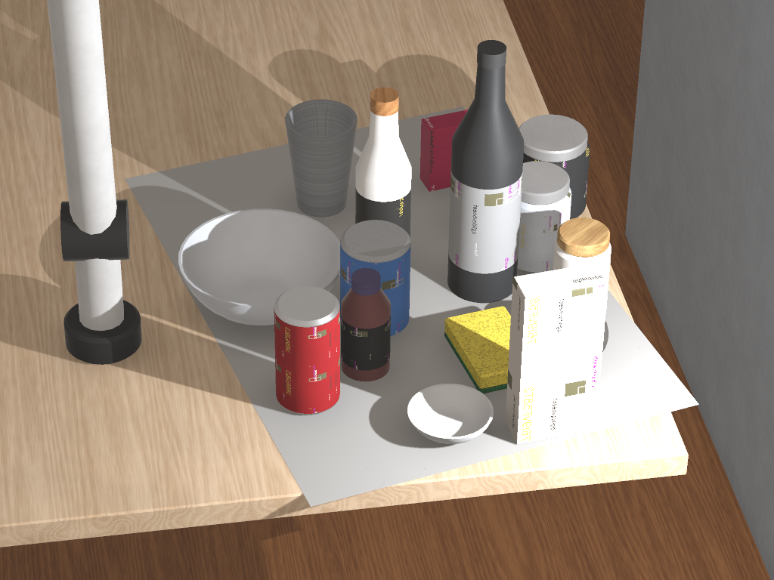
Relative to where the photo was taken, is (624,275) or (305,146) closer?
(305,146)

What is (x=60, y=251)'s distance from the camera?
273.4 cm

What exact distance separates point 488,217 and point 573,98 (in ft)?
6.018

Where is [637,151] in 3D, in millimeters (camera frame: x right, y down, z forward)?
(402, -222, 3931)

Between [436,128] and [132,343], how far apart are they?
45.6 cm

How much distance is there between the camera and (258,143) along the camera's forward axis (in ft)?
9.552

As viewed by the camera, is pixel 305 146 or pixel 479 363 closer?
pixel 479 363

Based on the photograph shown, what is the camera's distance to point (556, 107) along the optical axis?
4373 mm

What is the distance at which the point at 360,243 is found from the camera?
8.412ft

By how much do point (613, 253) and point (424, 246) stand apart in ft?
4.319

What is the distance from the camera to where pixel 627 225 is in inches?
159.13

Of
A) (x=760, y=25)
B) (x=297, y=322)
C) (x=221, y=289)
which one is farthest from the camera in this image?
(x=760, y=25)

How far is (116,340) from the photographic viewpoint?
2556 millimetres

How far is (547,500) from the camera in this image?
3.538 metres

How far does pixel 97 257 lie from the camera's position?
2504mm

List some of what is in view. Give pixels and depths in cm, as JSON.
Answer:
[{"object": "bottle", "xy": [365, 328], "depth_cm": 251.3}, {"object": "sponge", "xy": [482, 346], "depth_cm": 256.6}]

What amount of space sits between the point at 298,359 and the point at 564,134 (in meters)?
0.472

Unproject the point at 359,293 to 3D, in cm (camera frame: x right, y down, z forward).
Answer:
(-2.8, 0.3, 250.1)
